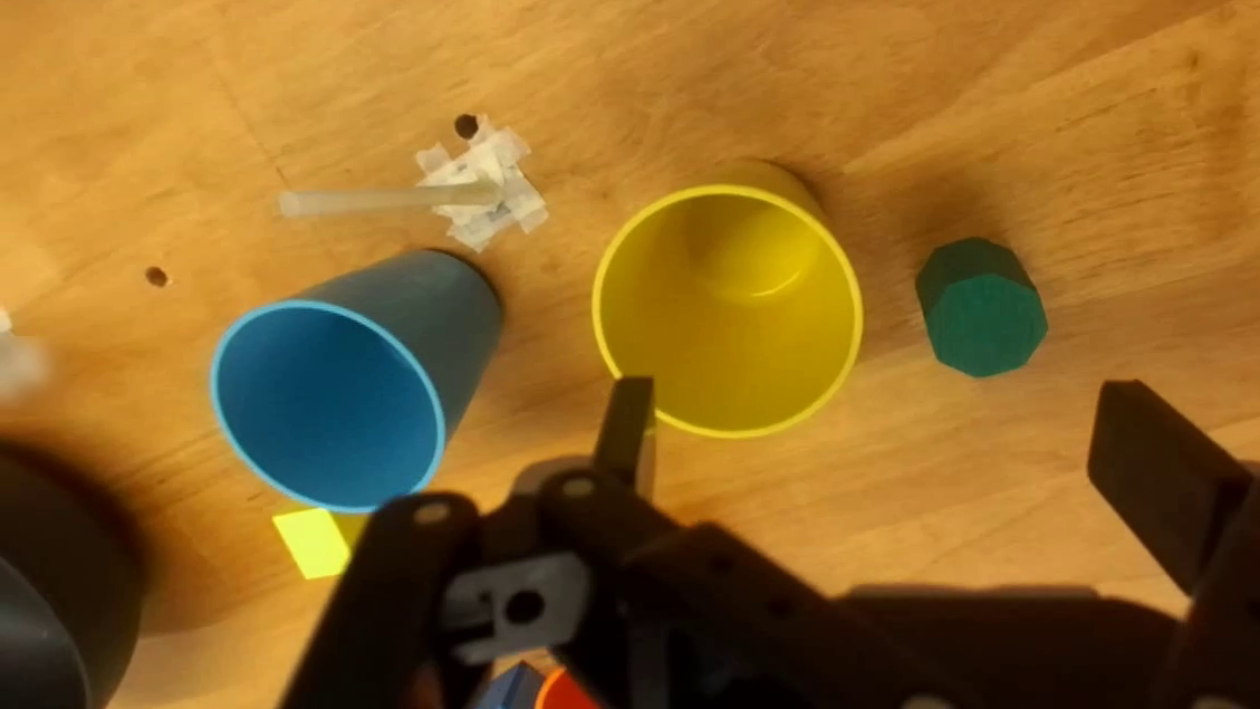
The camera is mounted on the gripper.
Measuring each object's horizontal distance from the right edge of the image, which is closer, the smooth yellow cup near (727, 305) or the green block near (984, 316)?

the green block

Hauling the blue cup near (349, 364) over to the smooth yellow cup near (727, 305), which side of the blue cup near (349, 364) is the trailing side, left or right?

left

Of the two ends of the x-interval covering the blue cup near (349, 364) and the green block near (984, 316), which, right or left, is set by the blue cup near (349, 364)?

left

